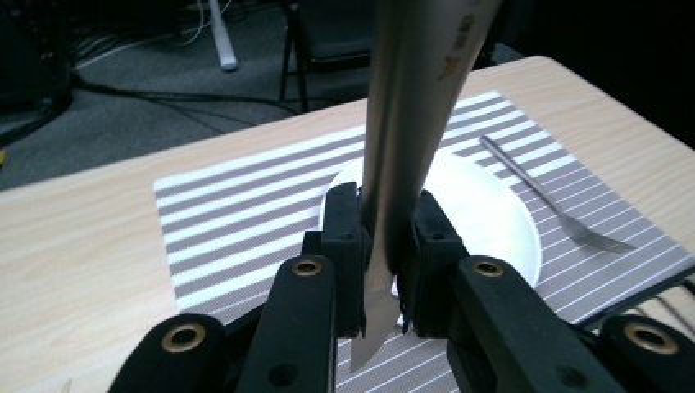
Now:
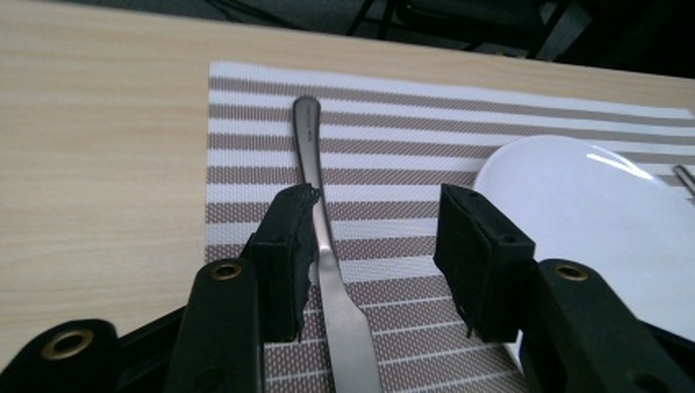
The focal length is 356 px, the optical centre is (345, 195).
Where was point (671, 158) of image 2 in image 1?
[479, 132]
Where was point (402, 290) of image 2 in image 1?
hidden
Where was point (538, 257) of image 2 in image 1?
hidden
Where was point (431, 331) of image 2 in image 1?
hidden
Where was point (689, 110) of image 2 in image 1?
[496, 90]
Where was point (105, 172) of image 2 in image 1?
[110, 267]
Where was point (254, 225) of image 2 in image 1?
[200, 267]
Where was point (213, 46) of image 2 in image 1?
[153, 170]
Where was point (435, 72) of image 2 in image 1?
[301, 133]
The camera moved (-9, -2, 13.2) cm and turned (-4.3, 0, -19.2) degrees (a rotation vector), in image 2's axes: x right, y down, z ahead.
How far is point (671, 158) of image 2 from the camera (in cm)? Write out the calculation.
Match in image 1: (479, 132)
Lens distortion: small
Corrected for the turn = (479, 132) rotated by (4.3, 0, 19.2) degrees = (498, 153)
Disparity in x = 498 - 671 = -173 px
Pixels from centre = 498 - 345 = 153 px
Depth = (focal length * move right - pixels from centre * move ahead) / disparity = (356 * (-9) - 153 * 13.2) / (-173) = (-3204 - 2019.6) / (-173) = -5223.6 / (-173) = 30.2 cm
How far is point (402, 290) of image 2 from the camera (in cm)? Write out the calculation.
Match in image 1: hidden, so can't triangulate
Depth: about 17.6 cm
